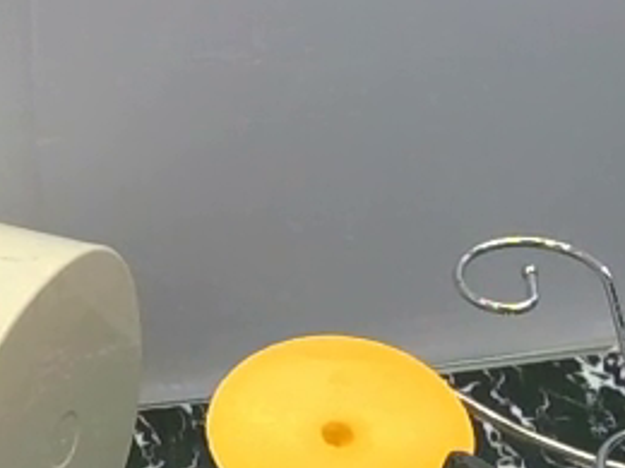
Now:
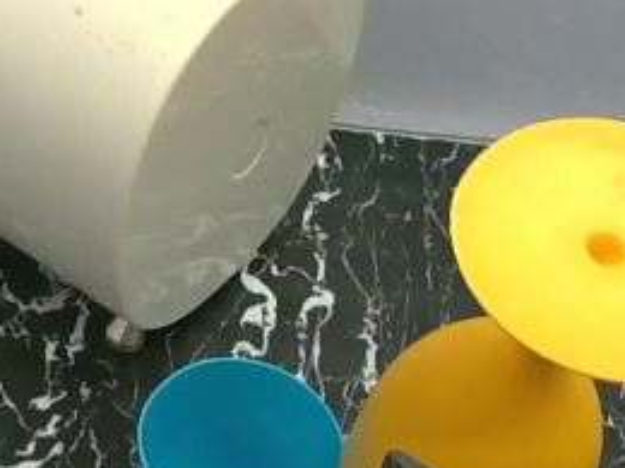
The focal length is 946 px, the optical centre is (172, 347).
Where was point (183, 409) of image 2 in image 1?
out of view
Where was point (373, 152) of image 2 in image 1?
[185, 421]
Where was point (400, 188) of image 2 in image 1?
hidden
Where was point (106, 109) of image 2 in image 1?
out of view
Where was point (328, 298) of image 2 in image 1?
out of view
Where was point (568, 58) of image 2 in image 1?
[326, 306]
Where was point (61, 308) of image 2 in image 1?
out of view
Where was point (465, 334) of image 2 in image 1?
out of view
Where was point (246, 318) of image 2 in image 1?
out of view
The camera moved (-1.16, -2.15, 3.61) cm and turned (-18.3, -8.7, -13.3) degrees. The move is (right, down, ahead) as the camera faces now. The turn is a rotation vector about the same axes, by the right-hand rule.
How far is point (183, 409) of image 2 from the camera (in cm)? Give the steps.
In image 1: out of view, so can't triangulate
Depth ≈ 41.2 cm
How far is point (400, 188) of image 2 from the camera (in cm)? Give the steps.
In image 1: hidden, so can't triangulate
Depth ≈ 70.6 cm
